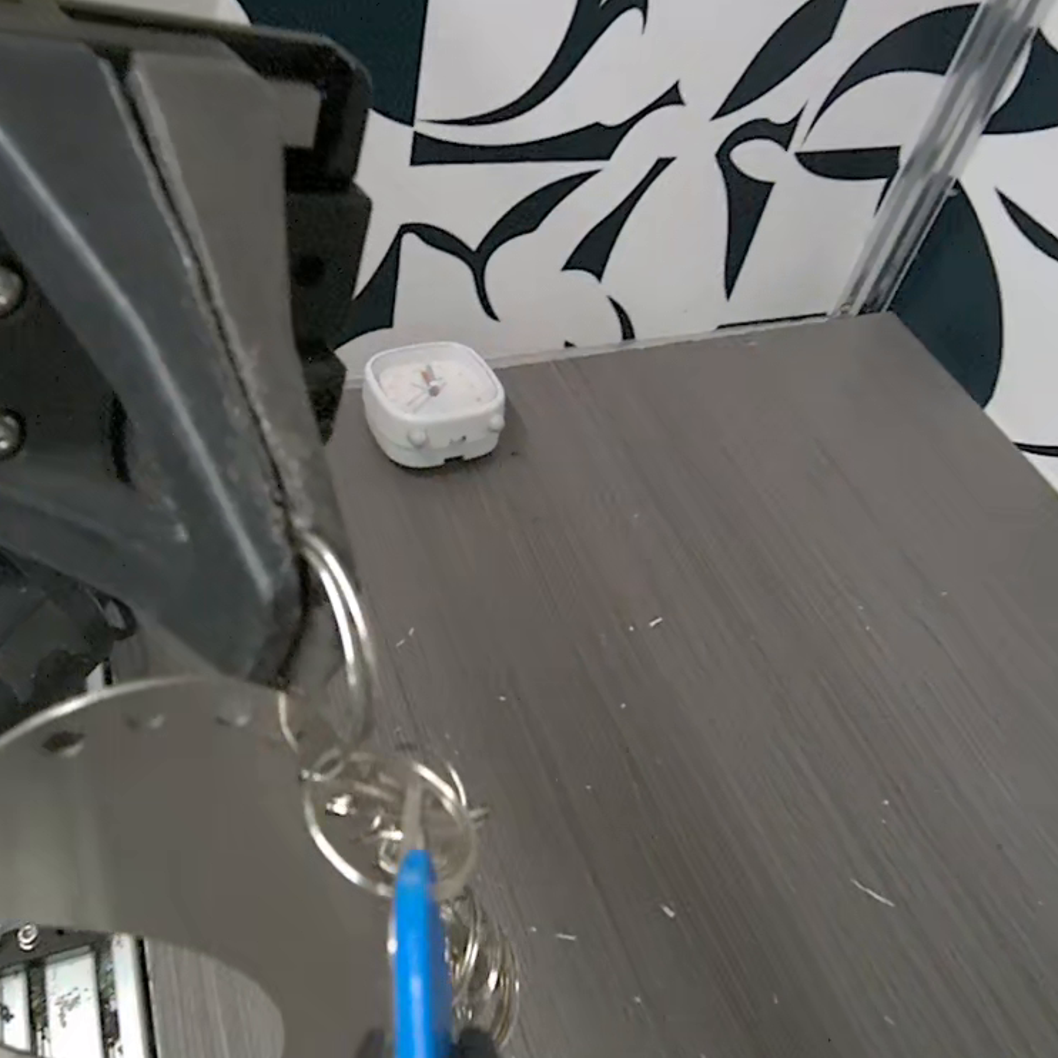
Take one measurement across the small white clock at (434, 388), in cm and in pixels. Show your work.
True size ≈ 9.2 cm
Edges: (434, 342), (434, 465)
Size in pixels = 465 − 342 = 123 px
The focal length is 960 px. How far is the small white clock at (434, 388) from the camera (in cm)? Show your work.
Distance from the camera = focal length × true size / size in pixels = 960 × 9.2 / 123 = 71.8 cm
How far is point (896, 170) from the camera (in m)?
0.85
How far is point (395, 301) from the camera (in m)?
0.78
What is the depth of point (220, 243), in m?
0.11
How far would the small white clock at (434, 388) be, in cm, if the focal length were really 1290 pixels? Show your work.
Distance from the camera = focal length × true size / size in pixels = 1290 × 9.2 / 123 = 96.5 cm
